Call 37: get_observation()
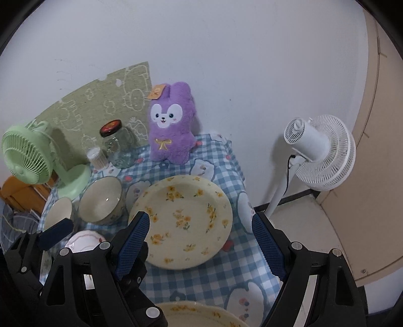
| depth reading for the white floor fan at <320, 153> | 40.0cm |
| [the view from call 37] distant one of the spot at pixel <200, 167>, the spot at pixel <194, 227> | the spot at pixel <200, 167> |
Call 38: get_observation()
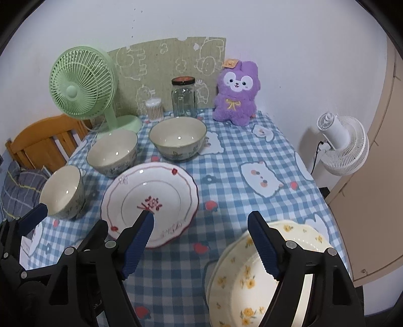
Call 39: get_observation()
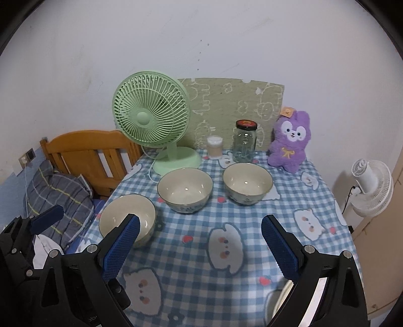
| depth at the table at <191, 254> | 28.2cm |
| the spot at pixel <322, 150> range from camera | 52.9cm |
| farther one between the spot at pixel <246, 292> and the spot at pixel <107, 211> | the spot at pixel <107, 211> |
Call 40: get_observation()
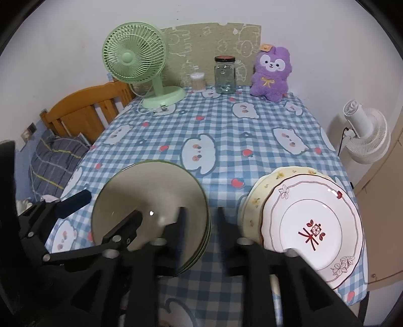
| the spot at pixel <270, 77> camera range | 40.7cm |
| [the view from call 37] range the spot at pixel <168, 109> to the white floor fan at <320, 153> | 48.9cm |
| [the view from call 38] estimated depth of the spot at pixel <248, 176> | 31.9cm |
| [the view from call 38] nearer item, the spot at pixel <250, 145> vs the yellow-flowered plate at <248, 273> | the yellow-flowered plate at <248, 273> |
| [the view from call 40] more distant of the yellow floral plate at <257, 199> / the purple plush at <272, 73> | the purple plush |
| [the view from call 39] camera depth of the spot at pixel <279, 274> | 22.4cm |
